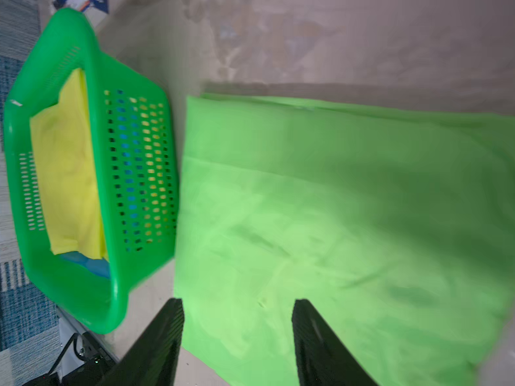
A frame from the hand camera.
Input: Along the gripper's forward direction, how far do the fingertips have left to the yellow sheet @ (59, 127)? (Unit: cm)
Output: 20.6
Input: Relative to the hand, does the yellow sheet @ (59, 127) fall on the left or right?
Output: left
